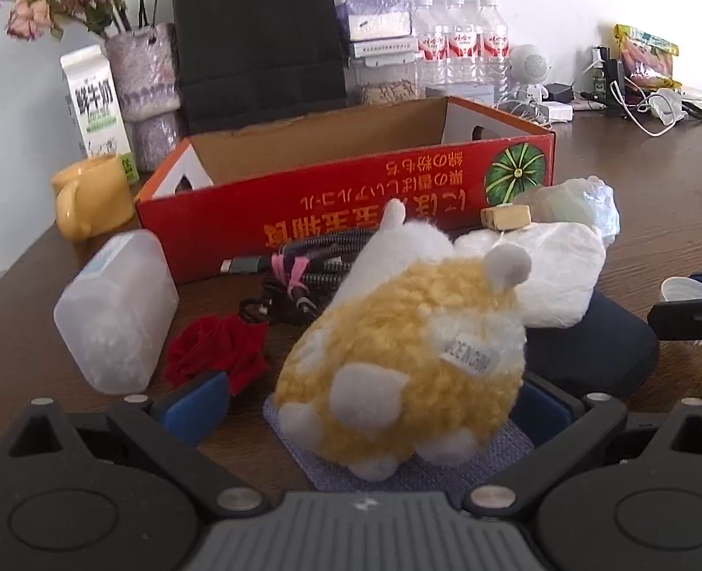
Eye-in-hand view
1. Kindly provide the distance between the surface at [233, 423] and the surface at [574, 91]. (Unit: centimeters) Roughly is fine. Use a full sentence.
The straight-line distance between the surface at [233, 423] and the surface at [574, 91] is 92cm.
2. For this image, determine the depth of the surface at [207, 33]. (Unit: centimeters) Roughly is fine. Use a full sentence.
From the lens, the surface at [207, 33] is about 56cm away.
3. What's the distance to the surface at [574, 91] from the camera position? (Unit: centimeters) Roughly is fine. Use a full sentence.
The depth of the surface at [574, 91] is 77cm.
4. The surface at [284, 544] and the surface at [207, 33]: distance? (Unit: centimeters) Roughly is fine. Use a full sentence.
Between the surface at [284, 544] and the surface at [207, 33], the distance is 70cm.
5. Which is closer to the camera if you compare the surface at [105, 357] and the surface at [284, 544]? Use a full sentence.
Looking at the surface at [105, 357] and the surface at [284, 544], the camera sits closer to the surface at [284, 544].
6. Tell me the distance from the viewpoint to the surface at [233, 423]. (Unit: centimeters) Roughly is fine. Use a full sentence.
The surface at [233, 423] sits 20cm from the camera.
